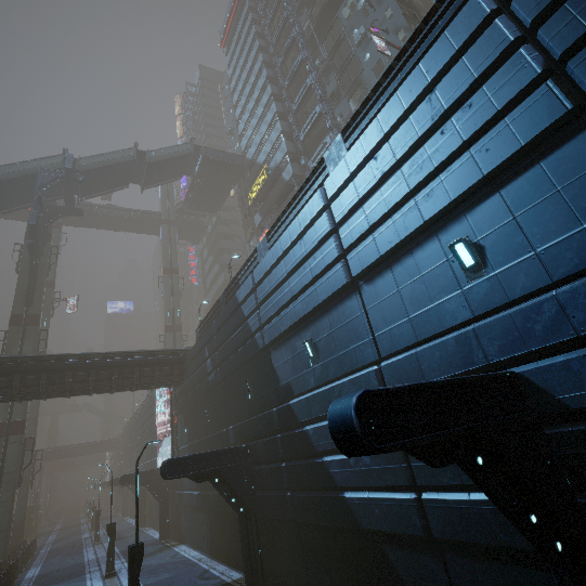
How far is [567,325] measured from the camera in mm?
5534

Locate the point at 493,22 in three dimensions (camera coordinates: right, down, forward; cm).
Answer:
(383, -520, 648)

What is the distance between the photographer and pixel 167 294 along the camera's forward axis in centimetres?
4906

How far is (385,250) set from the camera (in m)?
8.79

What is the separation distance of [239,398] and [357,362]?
902 cm

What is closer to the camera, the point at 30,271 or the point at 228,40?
the point at 30,271

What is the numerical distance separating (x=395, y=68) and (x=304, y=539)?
14.7 meters

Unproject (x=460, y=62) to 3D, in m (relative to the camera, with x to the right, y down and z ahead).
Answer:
(3.47, -4.80, 7.05)

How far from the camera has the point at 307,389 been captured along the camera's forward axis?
475 inches

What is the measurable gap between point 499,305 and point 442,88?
4796 mm

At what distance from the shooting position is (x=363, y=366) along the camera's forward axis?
32.4 feet

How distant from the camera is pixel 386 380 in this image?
870 centimetres

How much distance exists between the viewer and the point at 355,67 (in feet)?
97.0

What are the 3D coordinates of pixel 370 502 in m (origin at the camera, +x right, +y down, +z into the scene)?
(1.92, 5.18, 9.07)

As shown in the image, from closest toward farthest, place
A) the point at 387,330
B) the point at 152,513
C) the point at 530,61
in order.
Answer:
the point at 530,61, the point at 387,330, the point at 152,513

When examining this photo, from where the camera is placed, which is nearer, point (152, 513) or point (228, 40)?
point (152, 513)

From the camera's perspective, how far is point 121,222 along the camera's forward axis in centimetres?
5438

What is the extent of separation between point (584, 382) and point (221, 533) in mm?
18970

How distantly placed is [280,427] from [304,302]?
16.0 ft

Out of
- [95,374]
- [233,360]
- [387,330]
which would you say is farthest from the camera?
[95,374]

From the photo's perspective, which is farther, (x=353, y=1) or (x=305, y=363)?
(x=353, y=1)

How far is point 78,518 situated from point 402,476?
80.4 m

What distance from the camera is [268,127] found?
37472mm
